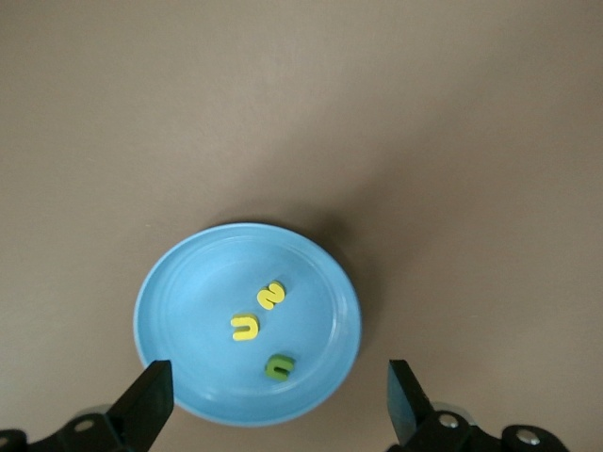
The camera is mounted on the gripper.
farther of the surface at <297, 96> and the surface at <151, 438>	the surface at <297, 96>
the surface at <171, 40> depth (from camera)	11.1 inches
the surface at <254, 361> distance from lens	13.5 inches
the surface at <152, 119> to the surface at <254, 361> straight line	9.1 inches
